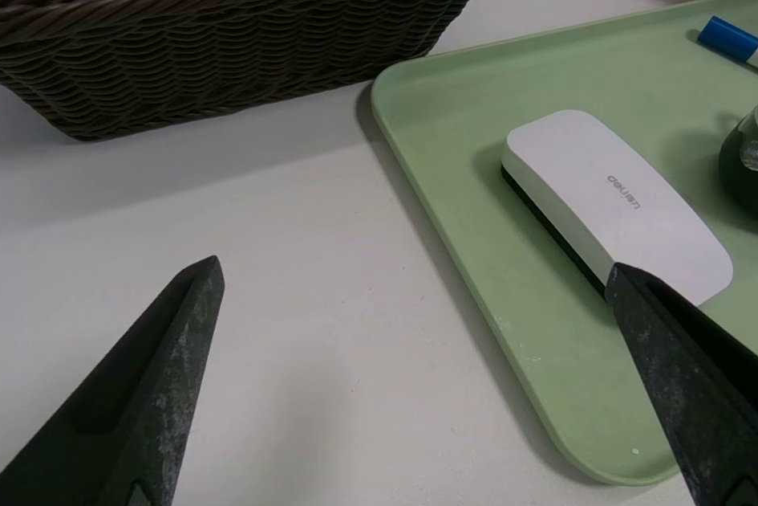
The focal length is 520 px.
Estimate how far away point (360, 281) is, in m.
0.26
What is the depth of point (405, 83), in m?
0.33
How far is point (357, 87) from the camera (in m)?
0.33
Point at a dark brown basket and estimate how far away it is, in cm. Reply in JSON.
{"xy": [122, 67], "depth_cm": 24.0}
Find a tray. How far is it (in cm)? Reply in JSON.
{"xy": [625, 69], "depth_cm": 35.5}
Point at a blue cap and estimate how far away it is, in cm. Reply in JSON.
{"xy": [721, 37], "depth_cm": 36.4}
